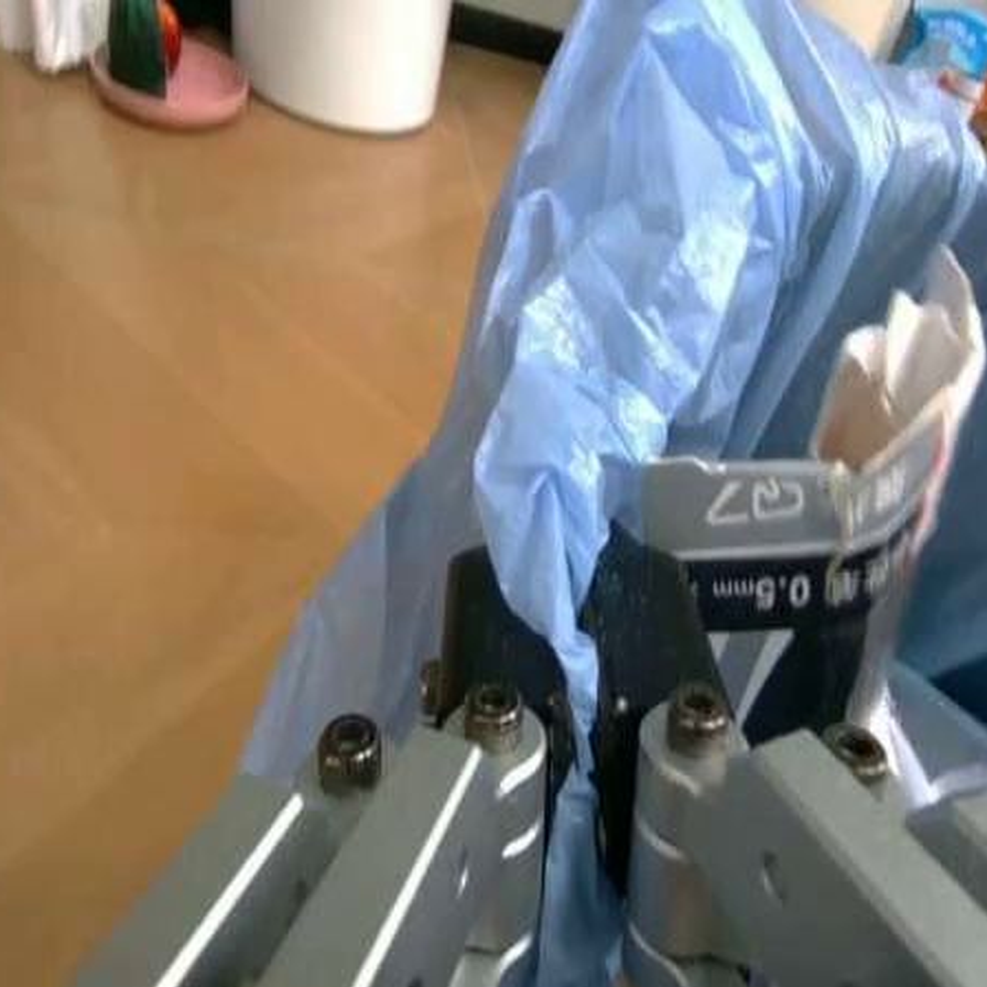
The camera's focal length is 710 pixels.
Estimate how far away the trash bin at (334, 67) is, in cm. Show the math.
Actual span ≈ 30.4 cm
Edges: (243, 67), (439, 67)
Apparent span = 439 − 243 = 196 px
Distance = focal length × actual span ÷ apparent span = 710 × 30.4 ÷ 196 = 110.1 cm
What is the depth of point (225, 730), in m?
0.491
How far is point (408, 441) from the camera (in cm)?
71.3
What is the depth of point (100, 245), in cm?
77.2
